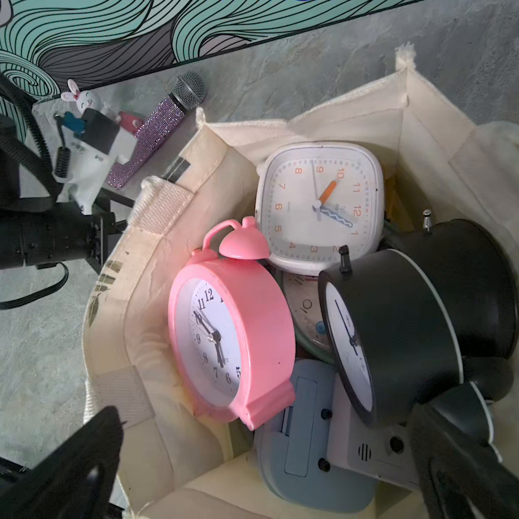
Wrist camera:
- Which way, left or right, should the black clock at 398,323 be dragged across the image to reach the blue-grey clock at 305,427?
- left
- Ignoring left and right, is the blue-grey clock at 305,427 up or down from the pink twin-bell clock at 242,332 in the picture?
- down
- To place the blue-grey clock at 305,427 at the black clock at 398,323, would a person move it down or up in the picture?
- up
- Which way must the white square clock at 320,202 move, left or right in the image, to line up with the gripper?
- left
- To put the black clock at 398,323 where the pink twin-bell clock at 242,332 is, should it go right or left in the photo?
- left
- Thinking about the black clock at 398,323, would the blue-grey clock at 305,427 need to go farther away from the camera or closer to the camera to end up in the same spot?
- closer
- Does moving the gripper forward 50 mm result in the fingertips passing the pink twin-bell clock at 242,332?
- no
